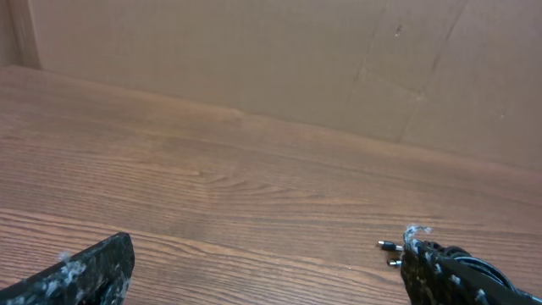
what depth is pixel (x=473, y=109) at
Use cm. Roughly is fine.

About 60 cm

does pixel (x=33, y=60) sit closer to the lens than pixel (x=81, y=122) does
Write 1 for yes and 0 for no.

0

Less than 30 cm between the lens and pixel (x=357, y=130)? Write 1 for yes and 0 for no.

0

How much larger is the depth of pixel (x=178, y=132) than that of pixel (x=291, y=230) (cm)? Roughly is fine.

About 15 cm

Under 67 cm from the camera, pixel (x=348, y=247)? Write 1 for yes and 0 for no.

1

